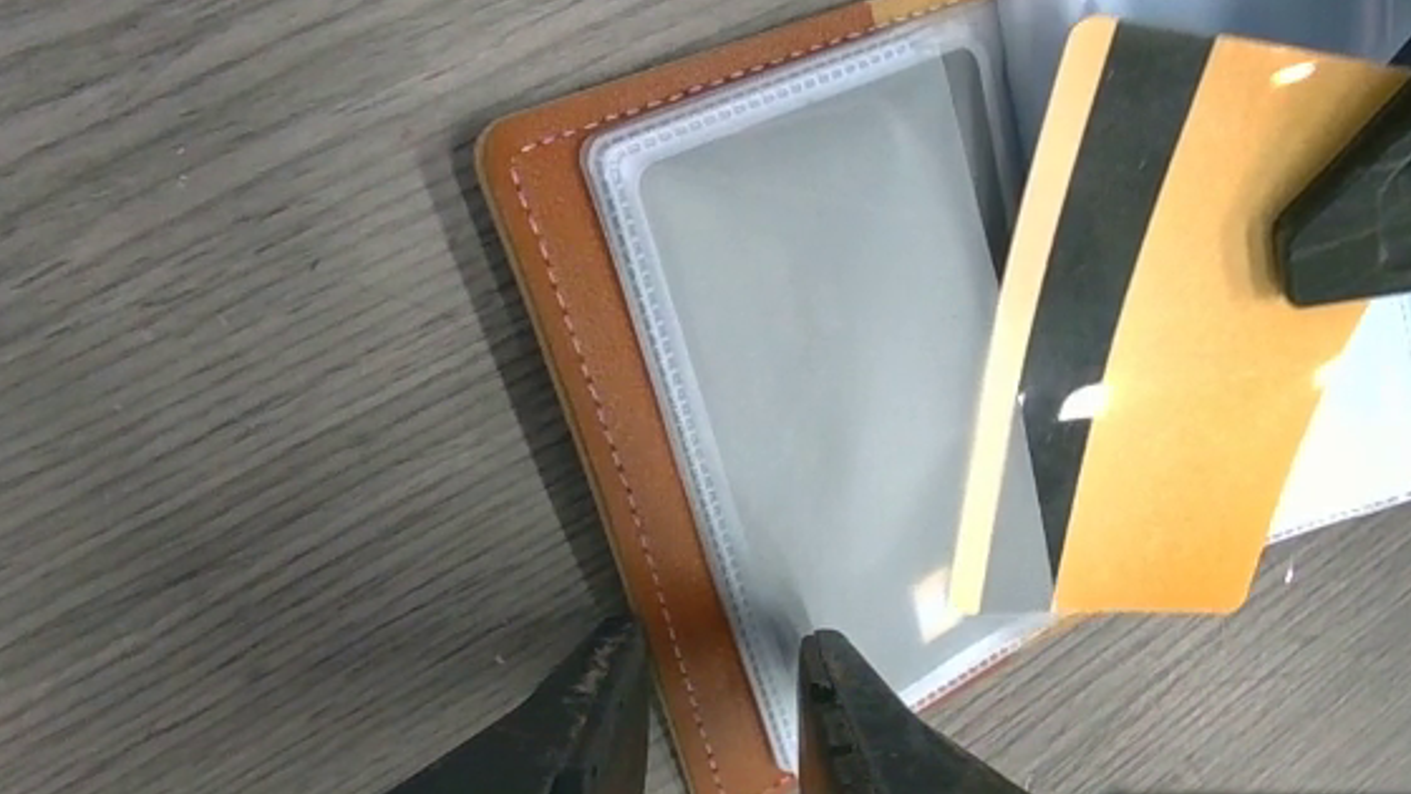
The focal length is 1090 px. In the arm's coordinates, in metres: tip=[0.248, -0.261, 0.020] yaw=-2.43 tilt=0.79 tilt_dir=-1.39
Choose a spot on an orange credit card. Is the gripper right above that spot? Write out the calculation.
Orange credit card: at (1180, 331)
Going straight down, the gripper lands at: (717, 644)
Offset right in the picture ≈ 0.066 m
Offset up in the picture ≈ 0.042 m
Picture right, in the arm's axes = (cos(yaw), sin(yaw)) = (cos(-2.43), sin(-2.43)) = (-0.757, -0.653)
Picture up, in the arm's axes = (-sin(yaw), cos(yaw)) = (0.653, -0.757)
Move = offset right × picture right + offset up × picture up = 0.066 × (-0.757, -0.653) + 0.042 × (0.653, -0.757) = (-0.023, -0.075) m
Target = tip + move = (0.248, -0.261) + (-0.023, -0.075) = (0.225, -0.336) m
Distance to move = √((-0.023)² + (-0.075)²) = 0.078 m
Lined up (within 0.02 m)? 0.078 ≥ 0.02, so no
